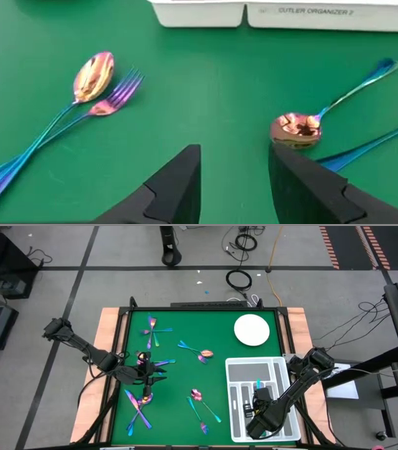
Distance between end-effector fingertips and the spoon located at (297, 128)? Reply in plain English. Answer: About 20.5 centimeters.
